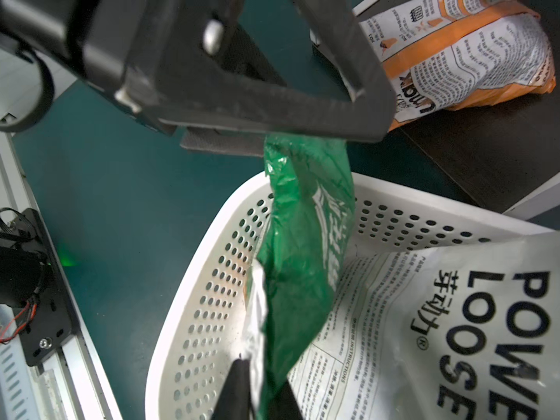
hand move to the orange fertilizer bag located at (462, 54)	right: 19.8 centimeters, then up: 11.6 centimeters, then forward: 22.8 centimeters
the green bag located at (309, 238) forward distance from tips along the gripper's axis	3.1 centimeters
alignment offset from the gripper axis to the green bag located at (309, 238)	right: 2.4 centimeters, then up: 3.8 centimeters
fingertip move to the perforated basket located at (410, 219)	right: 11.4 centimeters, then up: 1.0 centimeters, then forward: 10.9 centimeters
